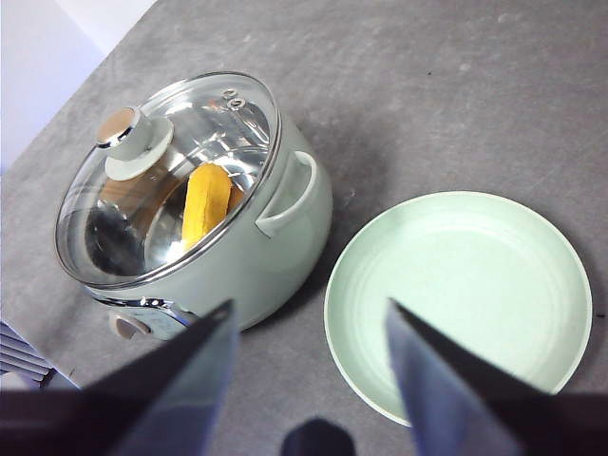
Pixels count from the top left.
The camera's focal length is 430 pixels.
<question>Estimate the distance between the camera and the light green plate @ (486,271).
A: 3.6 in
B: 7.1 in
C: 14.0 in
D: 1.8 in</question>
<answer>C</answer>
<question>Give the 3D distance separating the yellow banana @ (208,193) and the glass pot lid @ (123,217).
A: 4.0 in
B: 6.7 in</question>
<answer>A</answer>
